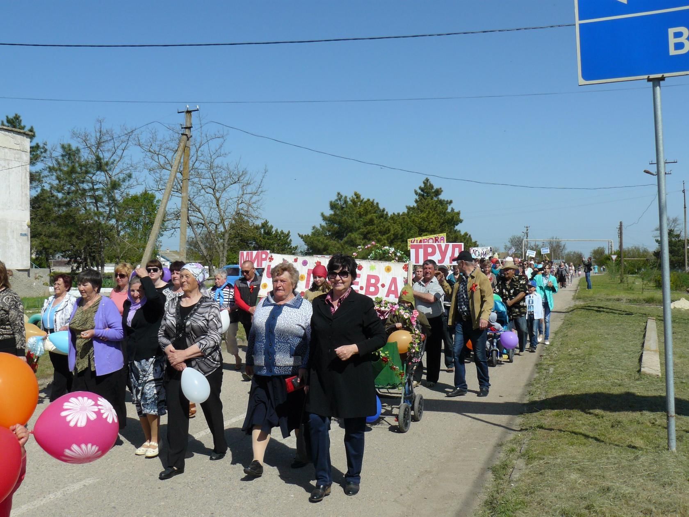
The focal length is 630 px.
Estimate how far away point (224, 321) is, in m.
8.727
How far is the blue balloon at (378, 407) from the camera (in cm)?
702.3
